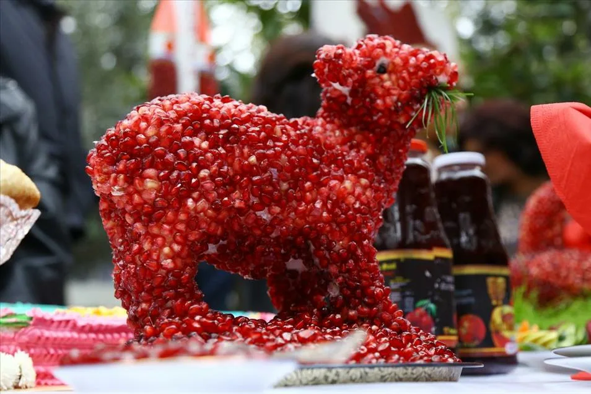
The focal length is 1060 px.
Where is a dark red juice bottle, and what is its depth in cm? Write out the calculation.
Position in the image: (476, 263)
Opposite edges: (458, 153), (495, 373)
Apparent size = √((495 - 458)² + (373 - 153)²) = 223 px
True size ≈ 26.8 cm
Depth = focal length × true size / apparent size = 1060 × 26.8 / 223 = 127.4 cm
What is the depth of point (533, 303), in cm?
168.5
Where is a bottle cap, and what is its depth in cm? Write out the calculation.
Position in the image: (459, 159)
Opposite edges: (433, 161), (484, 157)
Apparent size = √((484 - 433)² + (161 - 157)²) = 51 px
True size ≈ 6.2 cm
Depth = focal length × true size / apparent size = 1060 × 6.2 / 51 = 128.9 cm
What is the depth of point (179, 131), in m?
0.972
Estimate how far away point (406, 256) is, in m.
1.181
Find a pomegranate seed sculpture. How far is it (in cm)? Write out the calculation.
Position in the image: (272, 203)
Opposite edges: (114, 271), (458, 98)
Apparent size = √((458 - 114)² + (271 - 98)²) = 385 px
True size ≈ 36.7 cm
Depth = focal length × true size / apparent size = 1060 × 36.7 / 385 = 101.0 cm
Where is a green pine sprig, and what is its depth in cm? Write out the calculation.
Position in the image: (440, 110)
Opposite edges: (437, 139), (448, 85)
Apparent size = √((448 - 437)² + (139 - 85)²) = 55 px
True size ≈ 5.4 cm
Depth = focal length × true size / apparent size = 1060 × 5.4 / 55 = 104.1 cm
